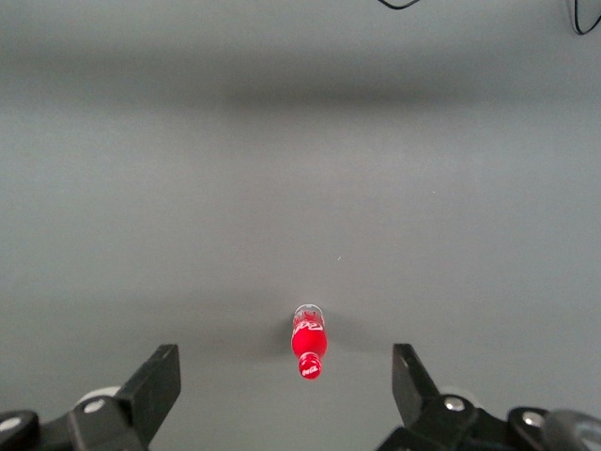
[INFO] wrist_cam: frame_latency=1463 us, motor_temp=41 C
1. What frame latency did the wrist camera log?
1463 us
2. Checking: how far is the bottle @ [310, 344] from my camera right now? [mm]
about 539 millimetres
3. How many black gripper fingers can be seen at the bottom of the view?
Two fingers
4. Please determine how far apart the bottle @ [310, 344] and the spot at pixel [110, 178] are. [mm]
about 418 millimetres
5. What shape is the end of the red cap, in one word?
Round
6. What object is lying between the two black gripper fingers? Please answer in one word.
Bottle
